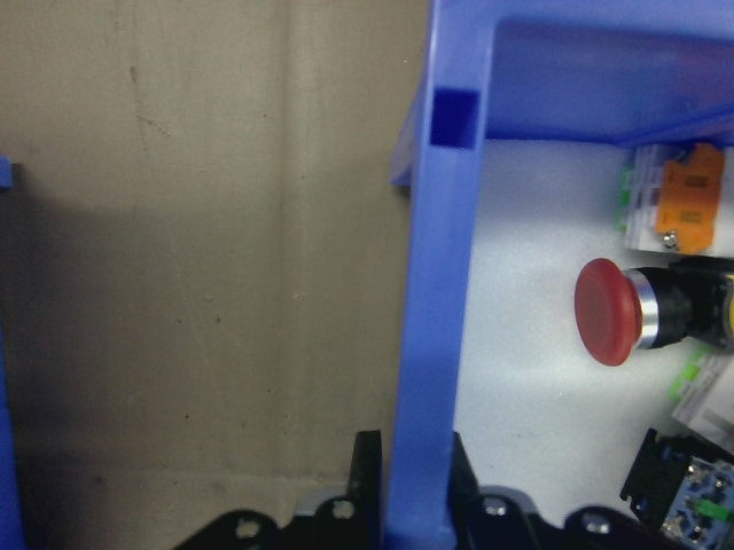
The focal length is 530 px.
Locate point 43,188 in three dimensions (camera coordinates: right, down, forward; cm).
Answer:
(-14.5, -3.8, 23.4)

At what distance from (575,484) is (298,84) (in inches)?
8.34

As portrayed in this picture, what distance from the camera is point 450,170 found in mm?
97

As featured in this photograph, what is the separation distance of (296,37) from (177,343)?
0.144 metres

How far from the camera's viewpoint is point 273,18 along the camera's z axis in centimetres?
22.2

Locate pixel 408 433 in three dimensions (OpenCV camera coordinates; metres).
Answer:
(0.007, 0.032, 0.106)

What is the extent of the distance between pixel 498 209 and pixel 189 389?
0.159 meters

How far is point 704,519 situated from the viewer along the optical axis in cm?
19.2

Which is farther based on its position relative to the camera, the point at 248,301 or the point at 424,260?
the point at 248,301

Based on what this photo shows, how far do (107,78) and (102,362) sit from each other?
12.6 cm

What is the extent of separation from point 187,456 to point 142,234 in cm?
10.5

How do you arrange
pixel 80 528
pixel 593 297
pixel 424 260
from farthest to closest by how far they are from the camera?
pixel 80 528 > pixel 593 297 > pixel 424 260

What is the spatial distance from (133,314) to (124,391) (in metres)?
0.037

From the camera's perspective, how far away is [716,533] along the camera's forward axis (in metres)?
0.190

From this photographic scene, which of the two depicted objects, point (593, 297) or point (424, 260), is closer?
point (424, 260)

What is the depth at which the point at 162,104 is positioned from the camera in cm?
22.8

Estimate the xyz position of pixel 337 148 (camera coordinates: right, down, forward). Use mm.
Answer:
(-15, -54, 228)

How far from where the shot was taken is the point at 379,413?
24.2cm

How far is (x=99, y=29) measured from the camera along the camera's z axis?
22.4 centimetres

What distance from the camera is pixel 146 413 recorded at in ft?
0.805

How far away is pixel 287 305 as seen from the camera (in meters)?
0.237

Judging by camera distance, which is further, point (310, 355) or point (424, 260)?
point (310, 355)

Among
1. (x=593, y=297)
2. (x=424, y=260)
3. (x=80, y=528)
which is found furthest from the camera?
(x=80, y=528)
